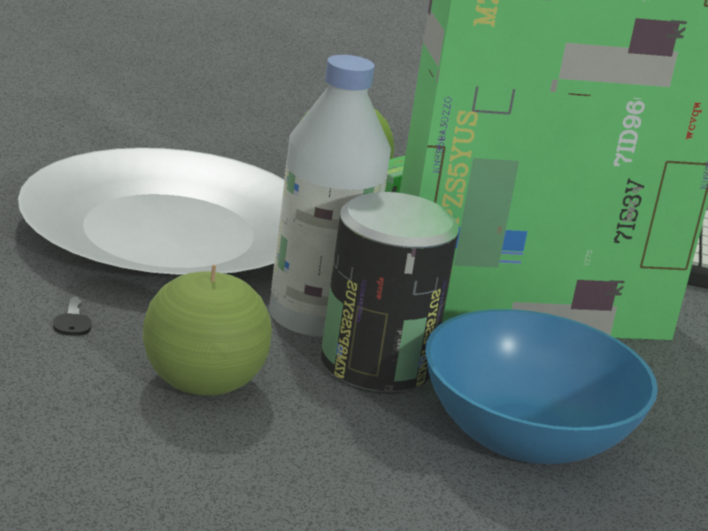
Query: What's the depth to the bottle at 319,188?
Result: Around 91.5 cm.
Query: What's the depth to the can at 387,290?
Result: Around 86.9 cm.
Query: What's the depth to the point at 151,487?
Result: Around 78.6 cm.
Query: What's the depth to the plate at 157,210?
Result: Around 109.7 cm.
Query: What's the depth to the bowl at 538,384?
Result: Around 92.1 cm.
Query: What's the depth to the point at 232,201?
Result: Around 112.2 cm.
Query: Please tell me the depth of the point at 604,396 as seen from the camera.
Result: Depth: 90.0 cm.
